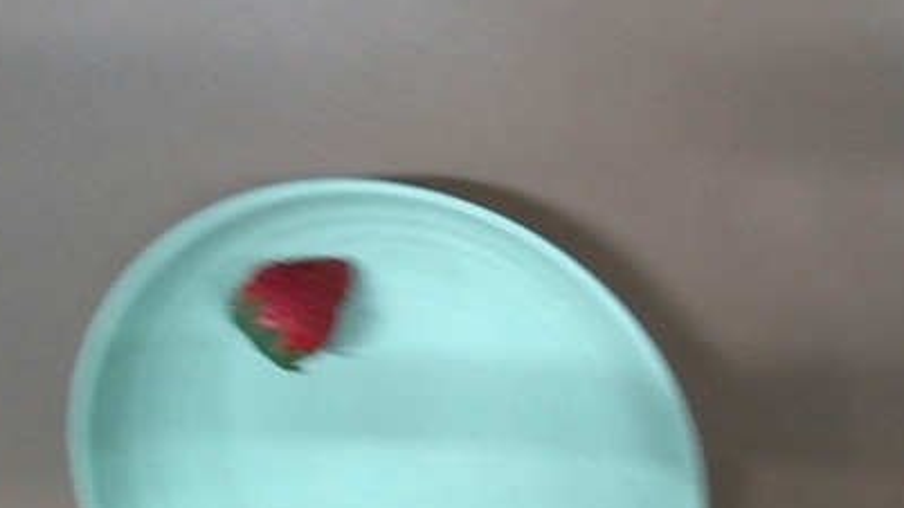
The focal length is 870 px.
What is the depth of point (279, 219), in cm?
25.4
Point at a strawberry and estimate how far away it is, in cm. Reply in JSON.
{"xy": [288, 300], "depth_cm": 24.8}
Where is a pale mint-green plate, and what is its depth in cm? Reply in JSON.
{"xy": [489, 434], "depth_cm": 27.9}
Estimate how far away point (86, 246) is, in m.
0.283
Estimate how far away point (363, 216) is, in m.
0.253
